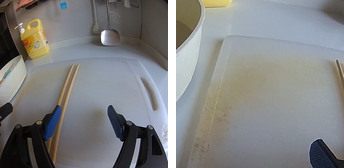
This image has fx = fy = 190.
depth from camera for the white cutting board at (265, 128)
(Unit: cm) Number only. 18.0
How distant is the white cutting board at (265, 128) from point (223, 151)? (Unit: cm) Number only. 4.7
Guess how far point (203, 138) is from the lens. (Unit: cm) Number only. 16.4
